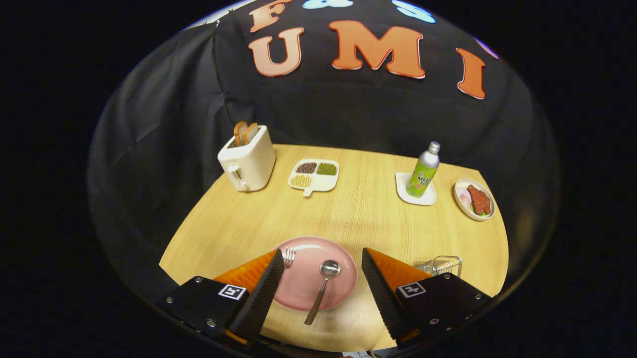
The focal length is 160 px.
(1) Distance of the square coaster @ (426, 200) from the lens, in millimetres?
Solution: 438 millimetres
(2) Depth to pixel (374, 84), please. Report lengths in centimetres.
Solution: 49.6 centimetres
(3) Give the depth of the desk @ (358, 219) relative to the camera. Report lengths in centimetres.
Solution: 41.9 centimetres
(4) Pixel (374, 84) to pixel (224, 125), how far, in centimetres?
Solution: 83.7 centimetres
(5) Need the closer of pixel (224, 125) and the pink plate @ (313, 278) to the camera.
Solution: The pink plate @ (313, 278)
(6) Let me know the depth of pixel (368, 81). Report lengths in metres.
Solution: 0.494 metres
